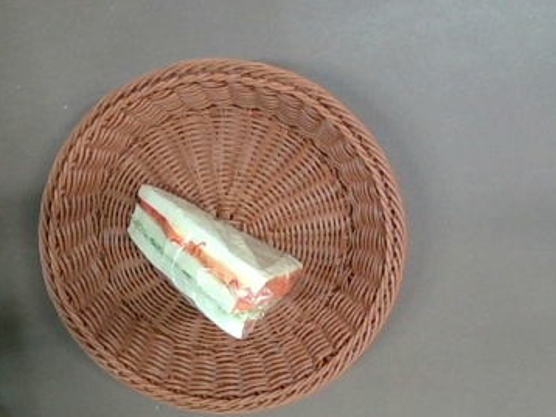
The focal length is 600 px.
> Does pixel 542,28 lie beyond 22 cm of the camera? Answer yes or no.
yes
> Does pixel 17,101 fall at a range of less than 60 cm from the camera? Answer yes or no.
yes
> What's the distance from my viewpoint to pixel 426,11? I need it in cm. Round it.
About 50 cm.
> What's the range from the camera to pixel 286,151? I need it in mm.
Roughly 503 mm.
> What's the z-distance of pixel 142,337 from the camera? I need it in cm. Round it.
The depth is 53 cm.
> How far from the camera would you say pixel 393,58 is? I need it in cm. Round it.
50 cm or so.
